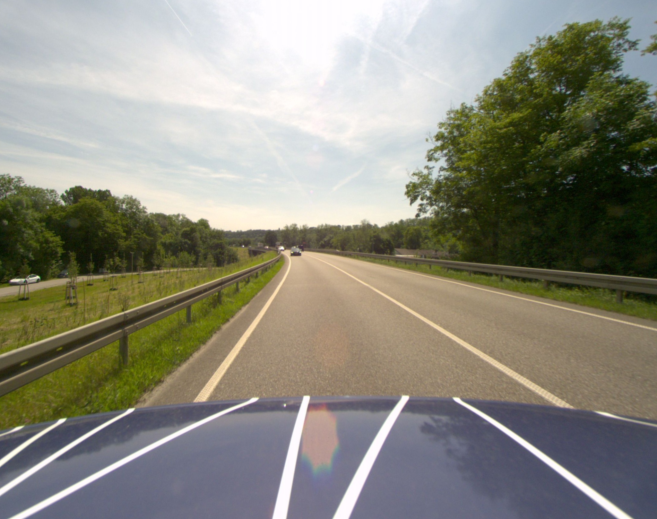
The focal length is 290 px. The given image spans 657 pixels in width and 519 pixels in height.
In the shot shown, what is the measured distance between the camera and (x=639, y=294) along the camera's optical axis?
6714 mm

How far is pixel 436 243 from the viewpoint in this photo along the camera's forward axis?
24.7m

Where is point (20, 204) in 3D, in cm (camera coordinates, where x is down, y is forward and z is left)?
(-868, 4250, 4911)

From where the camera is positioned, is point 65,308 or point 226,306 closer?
point 226,306

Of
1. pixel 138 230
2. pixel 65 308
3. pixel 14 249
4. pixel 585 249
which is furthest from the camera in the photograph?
pixel 138 230

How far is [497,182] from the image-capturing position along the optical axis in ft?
51.7

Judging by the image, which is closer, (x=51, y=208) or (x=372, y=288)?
(x=372, y=288)

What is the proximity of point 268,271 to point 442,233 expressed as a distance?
48.9 feet

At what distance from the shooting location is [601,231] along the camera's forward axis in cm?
1045

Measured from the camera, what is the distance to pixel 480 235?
858 inches

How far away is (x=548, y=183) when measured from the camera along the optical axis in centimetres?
1322

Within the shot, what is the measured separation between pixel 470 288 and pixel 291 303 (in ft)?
22.4

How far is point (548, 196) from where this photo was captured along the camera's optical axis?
1294cm

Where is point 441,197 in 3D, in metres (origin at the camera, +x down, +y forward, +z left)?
(-5.12, 24.59, -9.09)

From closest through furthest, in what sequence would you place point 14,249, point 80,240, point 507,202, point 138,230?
1. point 507,202
2. point 14,249
3. point 80,240
4. point 138,230

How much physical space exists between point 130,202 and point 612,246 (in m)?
91.0

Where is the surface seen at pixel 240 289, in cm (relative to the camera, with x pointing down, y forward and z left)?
(109, 1022, 318)

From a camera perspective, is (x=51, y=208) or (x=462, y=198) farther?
(x=51, y=208)

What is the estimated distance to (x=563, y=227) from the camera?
40.1 feet

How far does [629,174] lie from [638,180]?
6.87 ft

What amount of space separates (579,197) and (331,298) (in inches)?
453

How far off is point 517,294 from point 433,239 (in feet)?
52.4

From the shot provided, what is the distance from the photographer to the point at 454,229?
23.7m
